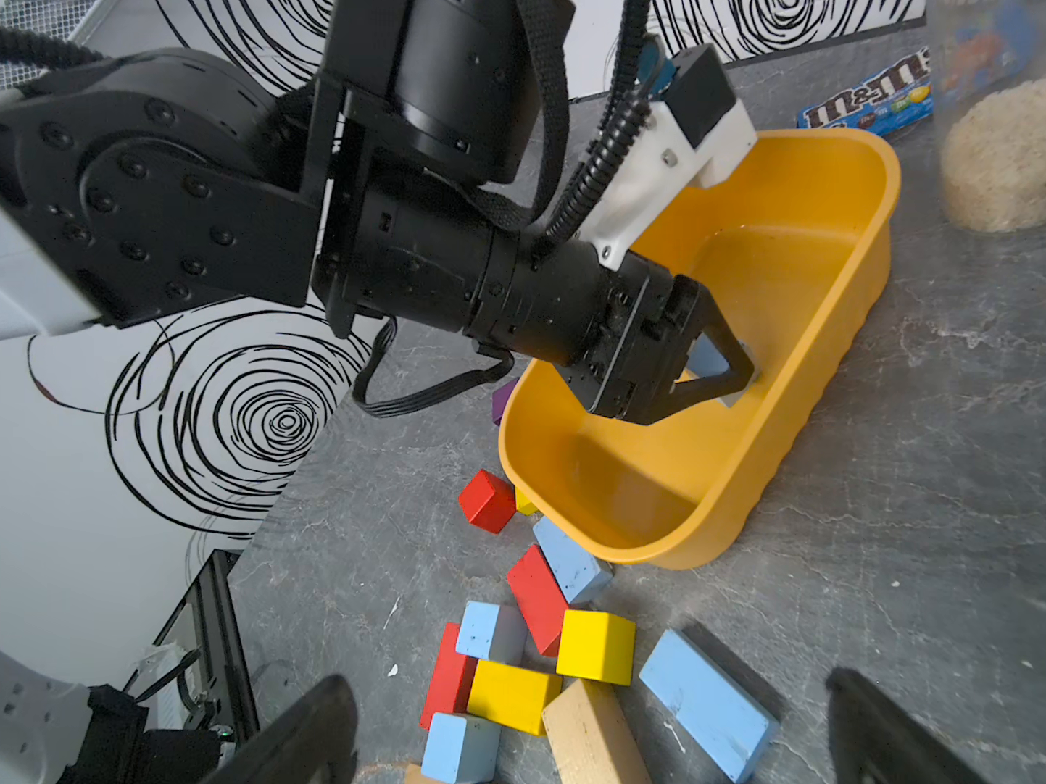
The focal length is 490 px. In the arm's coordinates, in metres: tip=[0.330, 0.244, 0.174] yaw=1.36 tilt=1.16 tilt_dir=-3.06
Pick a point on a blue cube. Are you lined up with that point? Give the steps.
Blue cube: at (731, 726)
Going straight down, the gripper lands at: (802, 742)
Error right in the image ~ -0.026 m
Error up in the image ~ 0.006 m
Image right, in the arm's axes = (cos(yaw), sin(yaw)) = (cos(1.36), sin(1.36)) = (0.209, 0.978)
Image up, in the arm's axes = (-sin(yaw), cos(yaw)) = (-0.978, 0.209)
Move = error right * image right + error up * image up = -0.026 * (0.209, 0.978) + 0.006 * (-0.978, 0.209) = (-0.011, -0.024) m
New position = tip + move = (0.330, 0.244) + (-0.011, -0.024) = (0.319, 0.220) m
Distance to move = sqrt((-0.011)**2 + (-0.024)**2) = 0.026 m
Lined up (within 0.02 m)? 0.026 >= 0.02, so no
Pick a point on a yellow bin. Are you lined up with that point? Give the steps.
Yellow bin: at (780, 237)
Going straight down, the gripper lands at: (802, 742)
Error right in the image ~ 0.051 m, after correcting for the viewing angle (in raw pixels, the point is left of the landing spot)
Error up in the image ~ 0.269 m
Image right, in the arm's axes = (cos(yaw), sin(yaw)) = (cos(1.36), sin(1.36)) = (0.209, 0.978)
Image up, in the arm's axes = (-sin(yaw), cos(yaw)) = (-0.978, 0.209)
Move = error right * image right + error up * image up = 0.051 * (0.209, 0.978) + 0.269 * (-0.978, 0.209) = (-0.252, 0.106) m
New position = tip + move = (0.330, 0.244) + (-0.252, 0.106) = (0.078, 0.350) m
Distance to move = sqrt((-0.252)**2 + 0.106**2) = 0.273 m
Lined up (within 0.02 m)? 0.273 >= 0.02, so no
